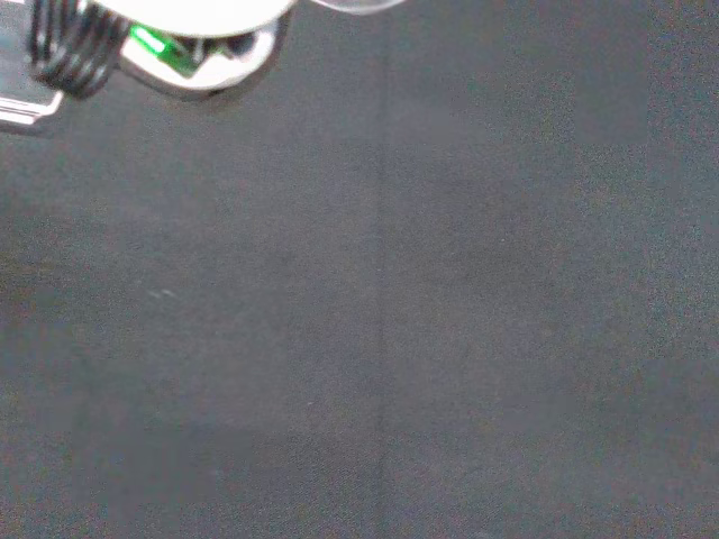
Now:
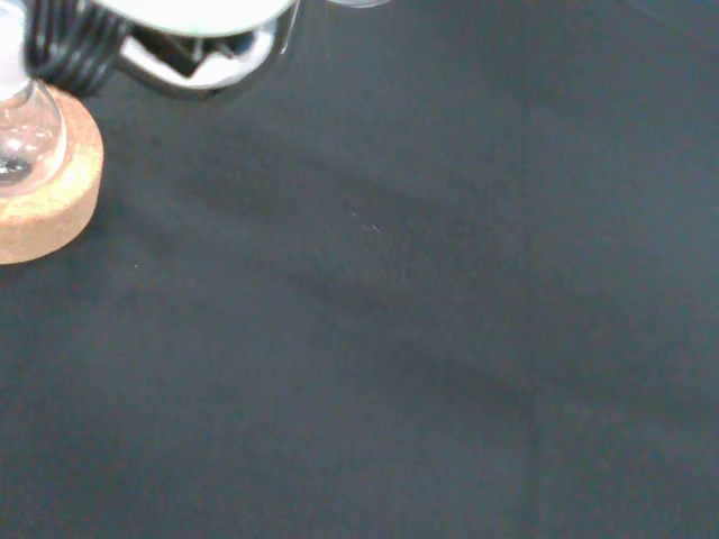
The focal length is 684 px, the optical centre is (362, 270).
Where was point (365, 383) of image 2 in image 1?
[134, 498]
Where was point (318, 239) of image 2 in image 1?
[86, 325]
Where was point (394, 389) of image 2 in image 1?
[176, 497]
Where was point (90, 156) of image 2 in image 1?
out of view
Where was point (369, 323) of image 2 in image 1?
[147, 418]
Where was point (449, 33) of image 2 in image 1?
[288, 46]
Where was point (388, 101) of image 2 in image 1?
[199, 140]
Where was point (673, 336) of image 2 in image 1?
[590, 348]
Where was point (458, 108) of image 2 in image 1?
[295, 129]
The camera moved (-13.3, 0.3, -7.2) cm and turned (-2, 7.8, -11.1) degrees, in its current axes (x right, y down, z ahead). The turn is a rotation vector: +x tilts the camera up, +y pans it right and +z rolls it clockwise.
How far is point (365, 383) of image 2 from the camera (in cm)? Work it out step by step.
In image 1: (134, 498)
Lens distortion: small
Corrected for the turn = (134, 498) rotated by (2, -7.8, 11.1) degrees = (-12, 425)
Parallax in x = -12 − 365 = -377 px
Pixels from centre = -12 − 362 = -374 px
Depth = (focal length × move right − pixels from centre × move ahead) ÷ parallax = (684 × (-13.3) − (-374) × (-7.2)) ÷ (-377) = (-9097.2 − 2692.8) ÷ (-377) = -11790 ÷ (-377) = 31.3 cm
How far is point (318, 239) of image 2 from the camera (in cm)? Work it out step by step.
In image 1: (86, 325)
Lens distortion: small
Corrected for the turn = (86, 325) rotated by (2, -7.8, 11.1) degrees = (-32, 237)
Parallax in x = -32 − 318 = -350 px
Pixels from centre = -32 − 362 = -394 px
Depth = (focal length × move right − pixels from centre × move ahead) ÷ parallax = (684 × (-13.3) − (-394) × (-7.2)) ÷ (-350) = (-9097.2 − 2836.8) ÷ (-350) = -11934 ÷ (-350) = 34.1 cm
